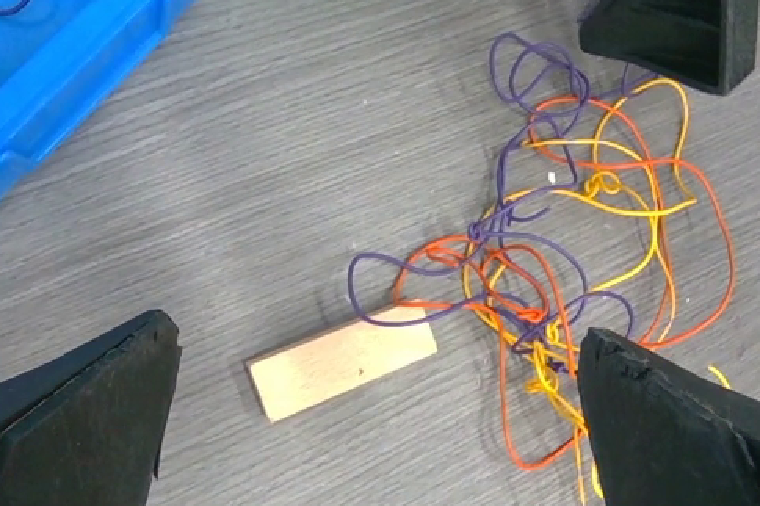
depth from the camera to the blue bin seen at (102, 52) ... 21.7 cm
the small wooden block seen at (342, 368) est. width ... 2.6 cm
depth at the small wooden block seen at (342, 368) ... 27.1 cm
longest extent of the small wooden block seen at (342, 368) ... 7.3 cm
